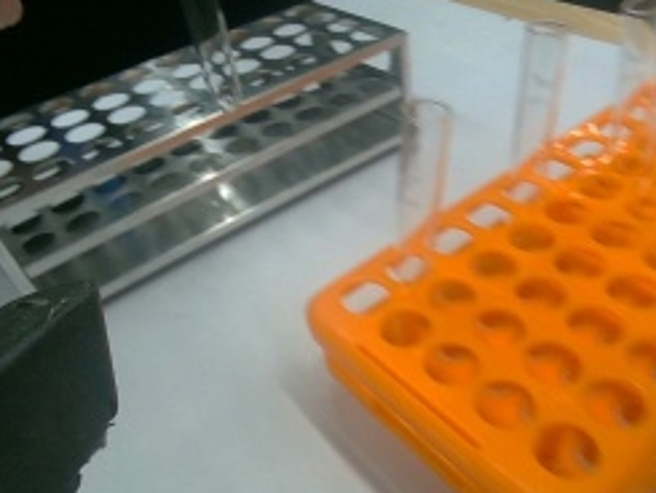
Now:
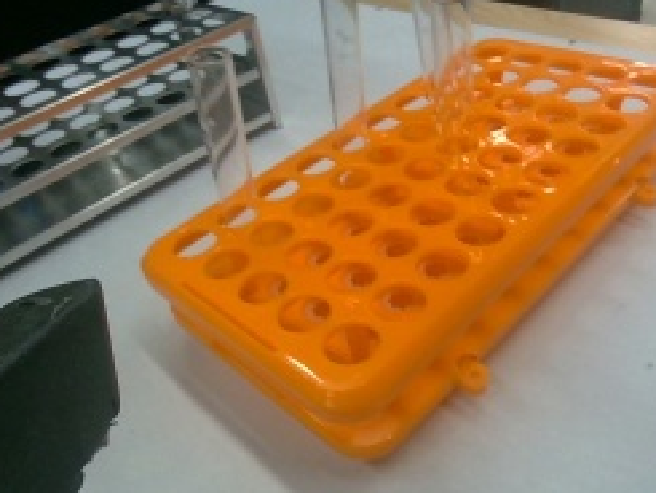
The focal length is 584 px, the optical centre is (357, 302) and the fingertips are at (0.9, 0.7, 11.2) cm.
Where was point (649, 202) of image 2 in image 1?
out of view
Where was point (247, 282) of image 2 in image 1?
[432, 354]
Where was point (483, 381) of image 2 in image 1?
out of view
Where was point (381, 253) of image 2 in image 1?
[583, 337]
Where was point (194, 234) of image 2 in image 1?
[361, 284]
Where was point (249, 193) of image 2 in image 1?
[416, 241]
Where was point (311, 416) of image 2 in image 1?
out of view
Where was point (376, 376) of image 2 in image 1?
out of view
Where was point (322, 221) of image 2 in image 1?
[505, 286]
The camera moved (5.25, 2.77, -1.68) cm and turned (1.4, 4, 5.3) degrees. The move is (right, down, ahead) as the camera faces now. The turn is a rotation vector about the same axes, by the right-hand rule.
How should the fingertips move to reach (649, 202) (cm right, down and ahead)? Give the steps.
In image 1: out of view, so can't triangulate
Depth ≈ 26.7 cm
Right of the camera = (x − centre x) × depth ÷ focal length = (649 − 357) × 26.7 ÷ 584 = 13.3 cm
Down from the camera = (y − centre y) × depth ÷ focal length = (202 − 302) × 26.7 ÷ 584 = -4.6 cm
From the fingertips = (right, down, depth) − fingertips = (13.3, -4.6, 26.7) − (0.9, 0.7, 11.2) = (12.4, -5.3, 15.5) cm
Between the fingers? no
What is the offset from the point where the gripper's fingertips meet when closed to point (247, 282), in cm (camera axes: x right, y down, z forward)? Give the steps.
In image 1: (432, 354)
Lens distortion: small
With the camera's turn undone = (432, 354) rotated by (-1.4, -4, -5.3) degrees = (396, 363)
Parallax in x = 396 − 247 = 149 px
Pixels from centre = 396 − 357 = 39 px
Depth = (focal length × move right − pixels from centre × move ahead) ÷ parallax = (584 × 5.25 − 39 × (-1.68)) ÷ 149 = (3066 − (-65.52)) ÷ 149 = 3131.52 ÷ 149 = 21.0 cm
Right of the camera = (x − centre x) × depth ÷ focal length = (247 − 357) × 21.0 ÷ 584 = -4.0 cm
Down from the camera = (y − centre y) × depth ÷ focal length = (282 − 302) × 21.0 ÷ 584 = -0.7 cm
From the fingertips = (right, down, depth) − fingertips = (-4.0, -0.7, 21.0) − (0.9, 0.7, 11.2) = (-4.9, -1.4, 9.8) cm
Between the fingers? no
